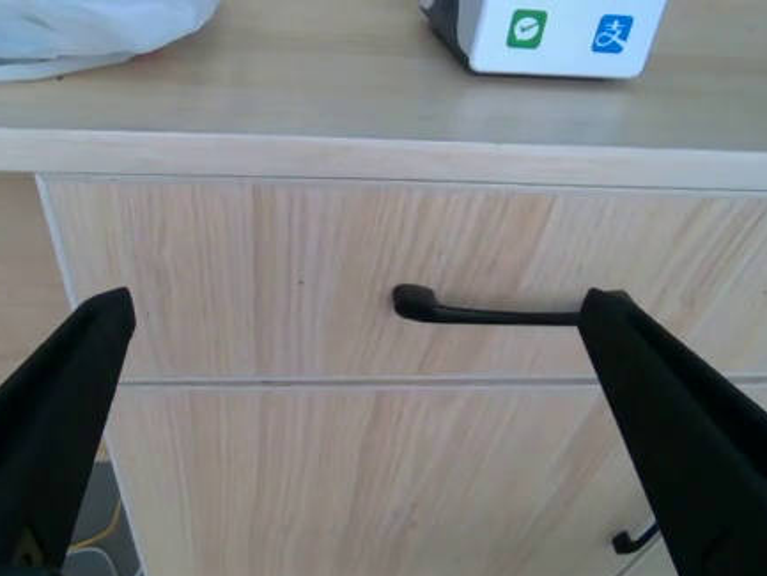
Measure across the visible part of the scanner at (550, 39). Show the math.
Real span ≈ 10.4 cm
Edge pixels: (441, 39), (652, 39)
Span in pixels = 652 − 441 = 211 px
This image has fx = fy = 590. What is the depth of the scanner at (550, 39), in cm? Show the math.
Depth = focal length × real span / span in pixels = 590 × 10.4 / 211 = 29.1 cm
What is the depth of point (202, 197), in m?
0.246
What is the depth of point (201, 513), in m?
0.423
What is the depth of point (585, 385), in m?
0.351
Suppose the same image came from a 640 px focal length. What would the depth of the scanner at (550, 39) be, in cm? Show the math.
Depth = focal length × real span / span in pixels = 640 × 10.4 / 211 = 31.5 cm
